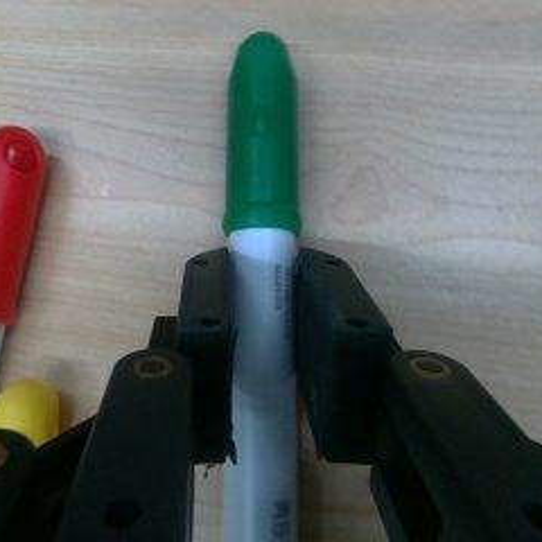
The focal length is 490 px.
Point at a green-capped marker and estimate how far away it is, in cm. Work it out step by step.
Position in the image: (263, 91)
Edges: (229, 133), (296, 133)
Apparent size = 296 − 229 = 67 px
True size ≈ 1.3 cm
Distance = focal length × true size ÷ apparent size = 490 × 1.3 ÷ 67 = 9.5 cm
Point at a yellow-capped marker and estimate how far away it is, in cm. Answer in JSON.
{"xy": [23, 412], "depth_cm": 10.4}
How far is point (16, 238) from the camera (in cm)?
11.5
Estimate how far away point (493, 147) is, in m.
0.11
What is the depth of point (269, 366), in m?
0.09
